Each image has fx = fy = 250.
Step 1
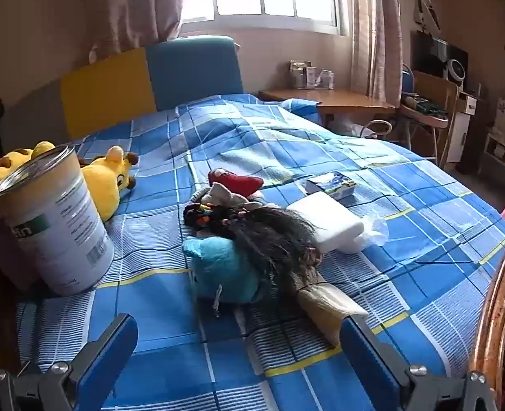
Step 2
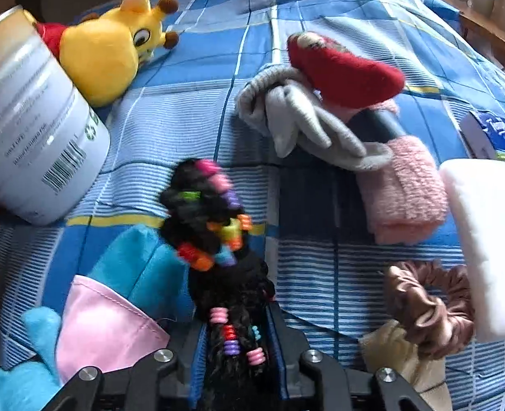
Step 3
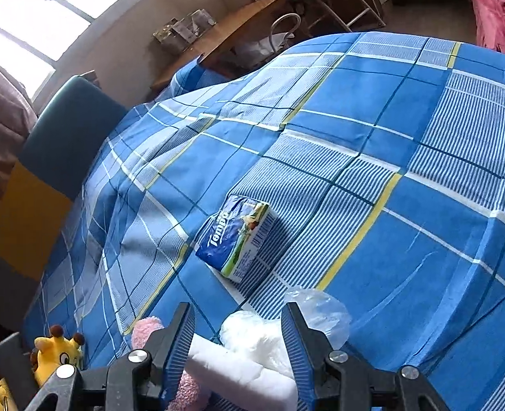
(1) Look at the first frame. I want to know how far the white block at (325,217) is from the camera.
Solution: approximately 26.8 cm
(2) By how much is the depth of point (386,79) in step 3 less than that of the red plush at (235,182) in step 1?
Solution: 9.7 cm
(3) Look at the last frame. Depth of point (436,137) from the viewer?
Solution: approximately 17.1 cm
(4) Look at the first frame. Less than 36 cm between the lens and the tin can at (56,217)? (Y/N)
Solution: Y
